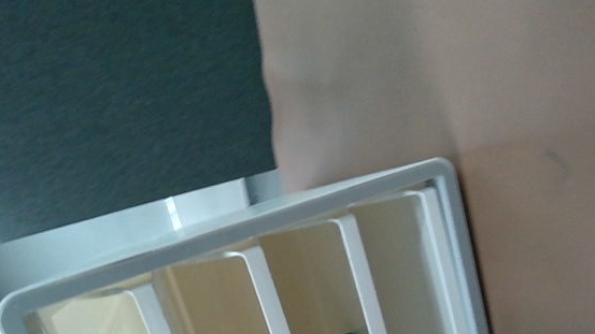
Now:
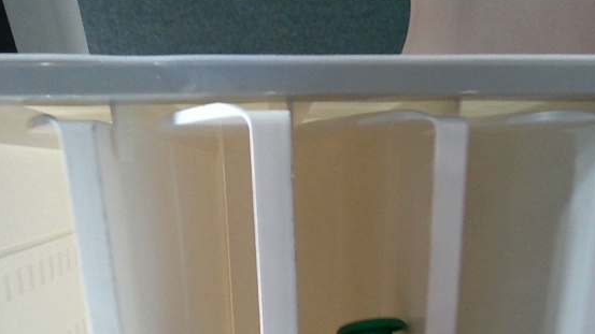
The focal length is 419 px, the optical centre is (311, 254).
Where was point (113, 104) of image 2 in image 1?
[162, 271]
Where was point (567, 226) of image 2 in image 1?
[423, 248]
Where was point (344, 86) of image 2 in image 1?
[288, 222]
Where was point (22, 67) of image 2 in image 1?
[110, 269]
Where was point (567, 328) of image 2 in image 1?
[443, 305]
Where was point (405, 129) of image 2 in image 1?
[320, 226]
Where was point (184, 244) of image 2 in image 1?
out of view
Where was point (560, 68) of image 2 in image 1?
[390, 179]
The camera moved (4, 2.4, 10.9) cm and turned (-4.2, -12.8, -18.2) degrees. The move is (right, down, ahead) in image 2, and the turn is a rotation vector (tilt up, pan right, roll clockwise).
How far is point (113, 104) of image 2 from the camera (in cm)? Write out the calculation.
In image 1: (162, 271)
Lens distortion: small
With the camera's turn undone = (162, 271) rotated by (4.2, 12.8, 18.2) degrees = (266, 210)
Parallax in x = 266 - 113 = 153 px
Pixels from centre = 266 - 311 = -45 px
Depth = (focal length * move right - pixels from centre * move ahead) / parallax = (419 * 4 - (-45) * 10.9) / 153 = (1676 - (-490.5)) / 153 = 2166.5 / 153 = 14.2 cm
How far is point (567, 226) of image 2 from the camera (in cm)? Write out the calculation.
In image 1: (423, 248)
Lens distortion: small
With the camera's turn undone = (423, 248) rotated by (4.2, 12.8, 18.2) degrees = (531, 270)
Parallax in y = 270 - 226 = 44 px
Pixels from centre = 270 - 254 = 16 px
Depth = (focal length * move down - pixels from centre * move ahead) / parallax = (419 * 2.4 - 16 * 10.9) / 44 = (1005.6 - 174.4) / 44 = 831.2 / 44 = 18.9 cm
